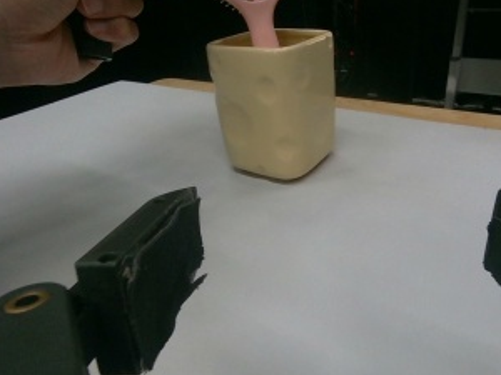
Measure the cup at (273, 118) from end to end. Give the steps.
True span ≈ 10.3 cm
Endpoints: (270, 49), (276, 179)
Apparent span = √((276 - 270)² + (179 - 49)²) = 130 px
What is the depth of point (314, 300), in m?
0.203
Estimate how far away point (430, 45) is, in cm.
158.7
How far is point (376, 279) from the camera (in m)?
0.213
